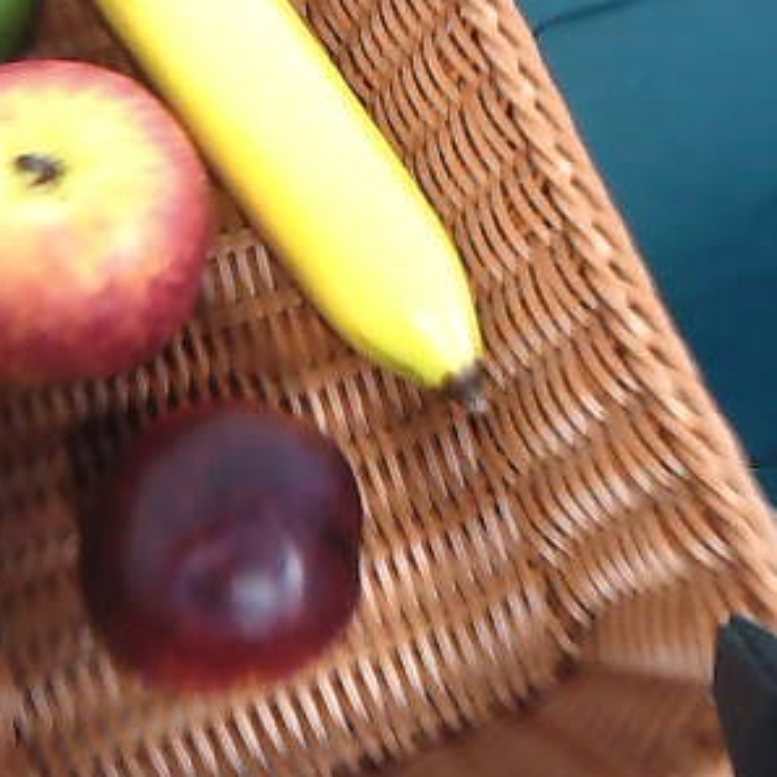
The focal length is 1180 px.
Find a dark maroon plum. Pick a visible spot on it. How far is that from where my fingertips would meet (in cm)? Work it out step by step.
Where the fingertips would meet: at (348, 658), depth ≈ 12.3 cm
Dark maroon plum: at (228, 545), depth ≈ 22.9 cm
Forward = object depth − fingertip depth = 22.9 − 12.3 = 10.6 cm
Right of the fingertips ≈ -2.2 cm
Down from the fingertips ≈ 0.4 cm
Straight-line distance = √(forward² + right² + down²) = √(10.6² + (-2.2)² + 0.4²) = 10.8 cm
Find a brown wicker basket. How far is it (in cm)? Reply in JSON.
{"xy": [579, 608], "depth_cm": 29.0}
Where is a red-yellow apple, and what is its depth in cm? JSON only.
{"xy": [43, 215], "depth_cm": 23.9}
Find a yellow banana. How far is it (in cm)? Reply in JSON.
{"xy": [228, 43], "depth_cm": 28.1}
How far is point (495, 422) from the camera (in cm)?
29.9
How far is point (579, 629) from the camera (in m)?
0.29
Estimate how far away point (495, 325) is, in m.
0.29
